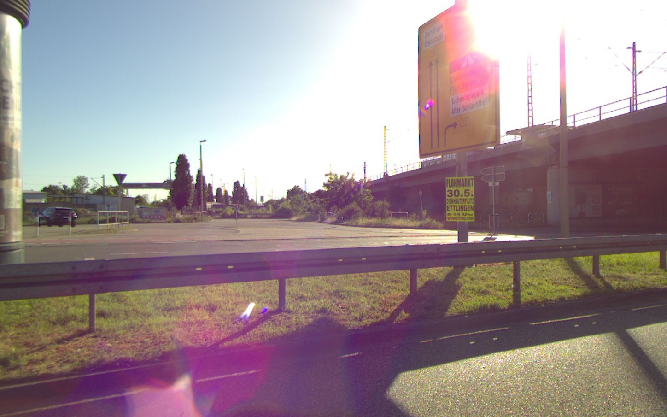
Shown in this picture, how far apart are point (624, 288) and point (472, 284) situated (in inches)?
92.3

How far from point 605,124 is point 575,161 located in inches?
341

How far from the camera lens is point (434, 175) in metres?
61.3

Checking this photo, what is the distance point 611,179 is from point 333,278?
1510 inches

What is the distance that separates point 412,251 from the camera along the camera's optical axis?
19.4 feet

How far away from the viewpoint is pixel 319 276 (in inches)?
283

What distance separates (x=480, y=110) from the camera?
8748 millimetres

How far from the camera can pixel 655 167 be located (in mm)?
38788

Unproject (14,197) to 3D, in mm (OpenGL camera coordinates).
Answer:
(-5034, 167, -7264)

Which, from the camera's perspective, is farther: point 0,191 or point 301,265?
point 0,191

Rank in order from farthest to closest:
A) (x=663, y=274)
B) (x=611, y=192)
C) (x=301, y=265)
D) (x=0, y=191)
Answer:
(x=611, y=192)
(x=663, y=274)
(x=0, y=191)
(x=301, y=265)

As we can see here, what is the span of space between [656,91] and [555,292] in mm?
23712

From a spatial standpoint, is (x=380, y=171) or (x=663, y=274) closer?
(x=663, y=274)

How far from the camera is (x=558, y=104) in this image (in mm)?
10988

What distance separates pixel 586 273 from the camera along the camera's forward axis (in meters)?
7.51

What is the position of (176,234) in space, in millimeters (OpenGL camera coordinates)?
(-6415, -1036, -18710)

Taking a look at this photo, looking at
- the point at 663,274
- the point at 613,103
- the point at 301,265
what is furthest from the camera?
the point at 613,103

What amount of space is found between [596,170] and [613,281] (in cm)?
3477

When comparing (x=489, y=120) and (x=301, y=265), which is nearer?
(x=301, y=265)

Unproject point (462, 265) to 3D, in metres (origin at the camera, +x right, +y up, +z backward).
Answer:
(2.41, -1.01, -8.40)

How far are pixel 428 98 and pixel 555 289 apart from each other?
5.32 metres

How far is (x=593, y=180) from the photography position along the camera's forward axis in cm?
3653

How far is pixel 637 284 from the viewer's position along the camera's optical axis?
6896 millimetres
